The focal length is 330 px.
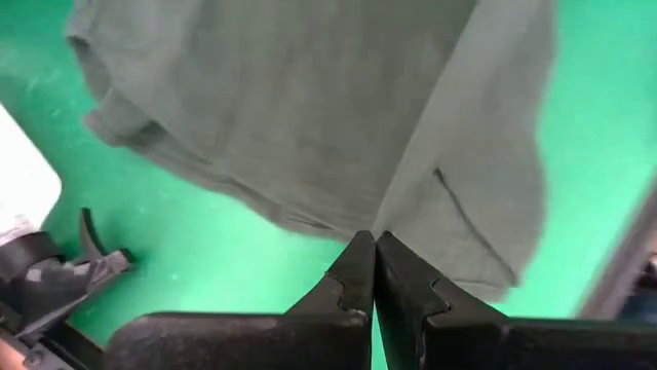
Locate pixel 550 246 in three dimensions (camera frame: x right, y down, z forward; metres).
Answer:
(0.154, 0.040, 0.231)

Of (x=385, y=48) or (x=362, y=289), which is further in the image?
(x=385, y=48)

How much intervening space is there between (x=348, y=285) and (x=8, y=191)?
0.994ft

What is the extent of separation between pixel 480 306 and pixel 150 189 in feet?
0.82

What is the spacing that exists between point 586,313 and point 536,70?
173 mm

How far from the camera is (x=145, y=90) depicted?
0.24 m

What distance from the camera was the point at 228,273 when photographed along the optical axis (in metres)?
0.24

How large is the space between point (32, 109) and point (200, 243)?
0.568ft

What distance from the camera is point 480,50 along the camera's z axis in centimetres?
22.6

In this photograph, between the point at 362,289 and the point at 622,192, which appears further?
the point at 622,192

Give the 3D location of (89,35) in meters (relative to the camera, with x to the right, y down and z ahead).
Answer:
(-0.182, -0.115, 0.247)

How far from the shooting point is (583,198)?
232mm

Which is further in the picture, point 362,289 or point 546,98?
point 546,98

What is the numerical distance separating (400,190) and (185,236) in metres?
0.16

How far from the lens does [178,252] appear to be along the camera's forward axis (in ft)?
0.80

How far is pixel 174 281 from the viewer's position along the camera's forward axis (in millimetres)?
243

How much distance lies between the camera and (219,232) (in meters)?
0.24

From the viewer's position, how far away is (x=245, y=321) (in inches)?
1.38

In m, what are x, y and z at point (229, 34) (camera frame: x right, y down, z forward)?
(-0.075, -0.113, 0.243)

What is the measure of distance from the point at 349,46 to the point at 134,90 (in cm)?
15.8

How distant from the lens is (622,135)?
0.767 feet
